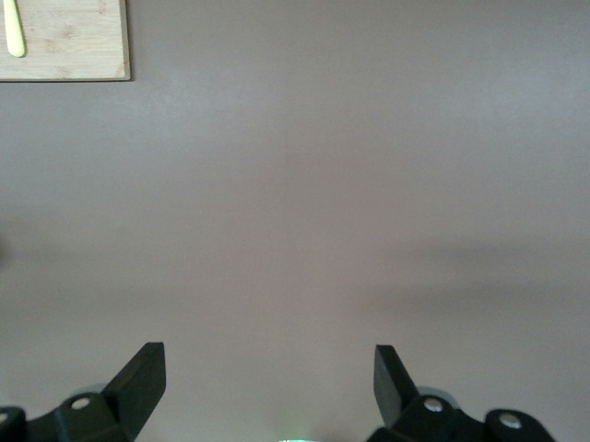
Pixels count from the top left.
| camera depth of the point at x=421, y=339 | 59 cm |
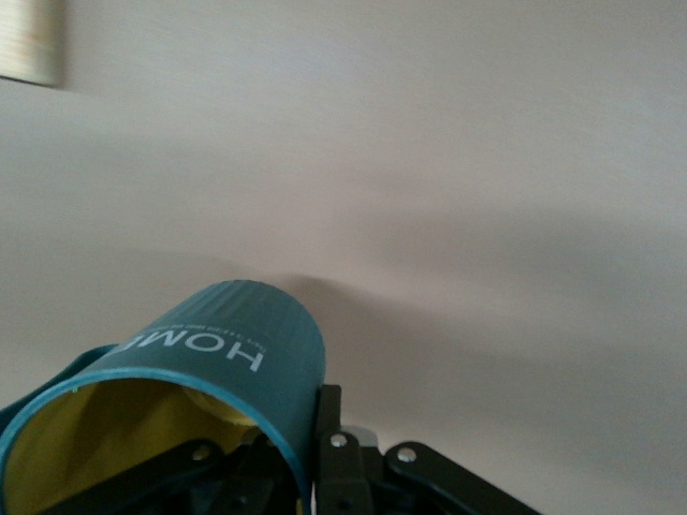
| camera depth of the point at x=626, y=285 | 22 cm |
